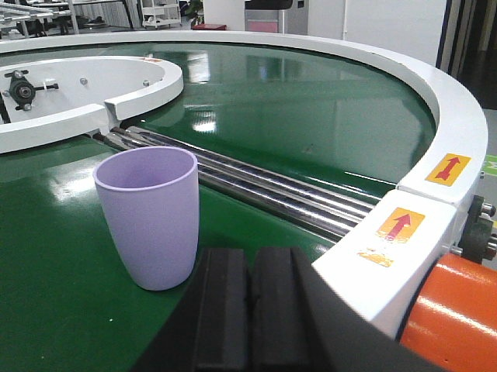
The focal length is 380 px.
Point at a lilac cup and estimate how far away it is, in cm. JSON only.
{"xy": [148, 218], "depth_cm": 27.0}
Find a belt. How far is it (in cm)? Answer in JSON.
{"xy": [46, 294], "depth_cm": 31.6}
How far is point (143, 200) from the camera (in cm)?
26.2
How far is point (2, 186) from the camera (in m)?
0.492
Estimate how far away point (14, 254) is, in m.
0.364
